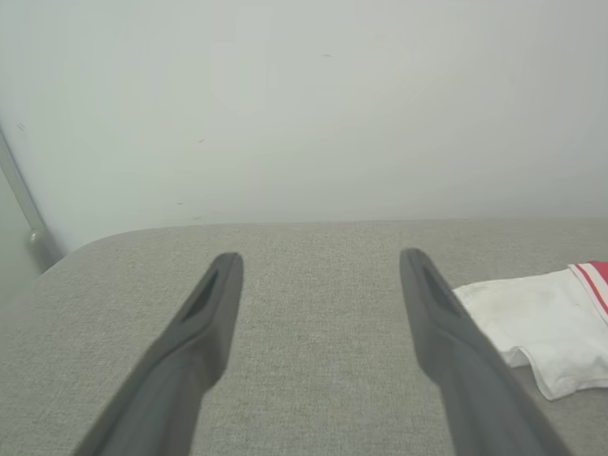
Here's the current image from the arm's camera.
Question: Is the distance from the camera to the point at x=546, y=451 smaller than the distance from the camera to the point at x=267, y=157?
Answer: Yes.

Question: Who is nearer to the camera, the point at x=464, y=33 or the point at x=510, y=411?
Answer: The point at x=510, y=411.

Question: Work out how far the point at x=334, y=36 is from the camera's viewpoint. [centimeters]
Answer: 53.7 cm.

